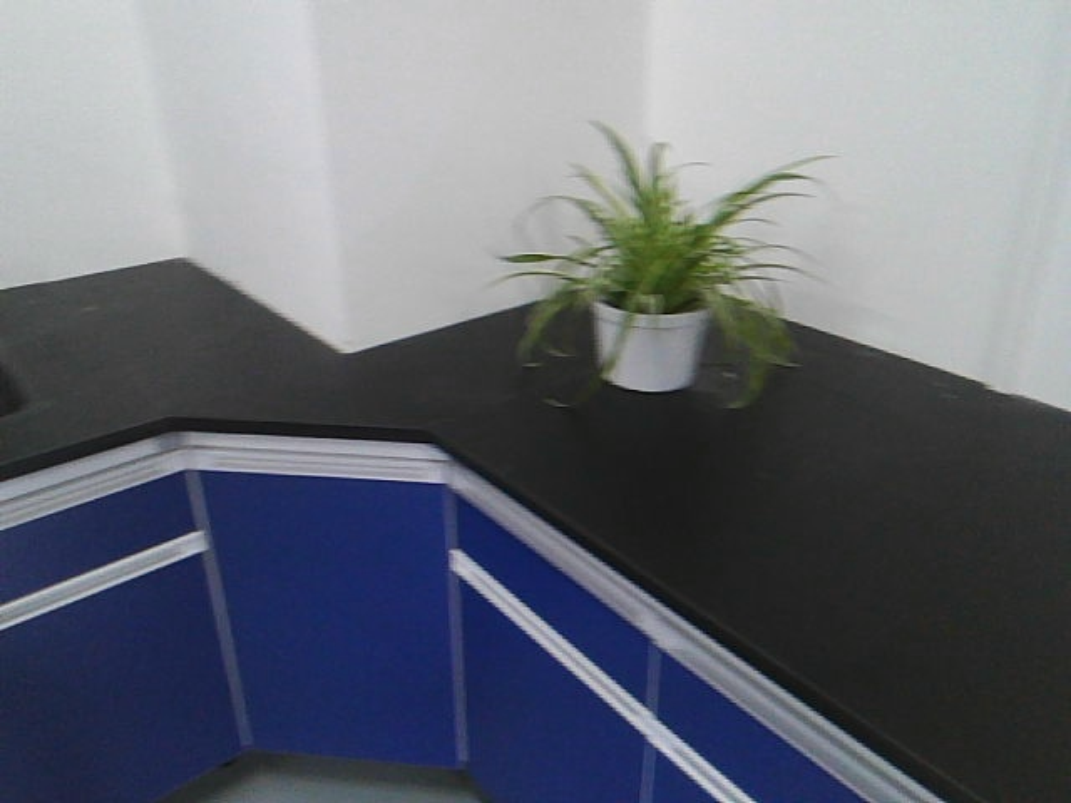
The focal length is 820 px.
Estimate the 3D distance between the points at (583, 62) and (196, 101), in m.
0.77
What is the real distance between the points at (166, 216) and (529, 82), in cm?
88.5
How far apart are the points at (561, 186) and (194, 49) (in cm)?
73.8
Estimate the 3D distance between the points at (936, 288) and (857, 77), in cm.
35.4
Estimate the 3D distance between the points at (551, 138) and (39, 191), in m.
1.00
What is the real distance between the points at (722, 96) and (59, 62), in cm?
123.4
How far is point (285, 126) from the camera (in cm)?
132.8
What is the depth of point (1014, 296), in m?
1.18
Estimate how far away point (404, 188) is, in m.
1.30
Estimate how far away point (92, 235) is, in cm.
169.7
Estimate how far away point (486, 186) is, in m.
1.40
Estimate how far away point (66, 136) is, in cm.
159.2
